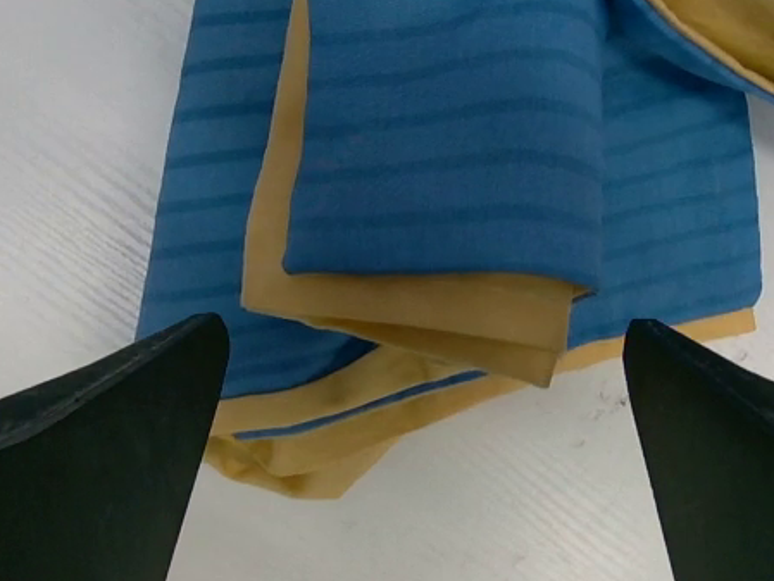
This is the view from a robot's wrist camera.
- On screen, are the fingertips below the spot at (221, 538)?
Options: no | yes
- no
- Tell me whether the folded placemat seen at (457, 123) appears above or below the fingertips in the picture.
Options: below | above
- above
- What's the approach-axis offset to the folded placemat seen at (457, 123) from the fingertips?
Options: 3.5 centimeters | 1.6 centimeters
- 3.5 centimeters
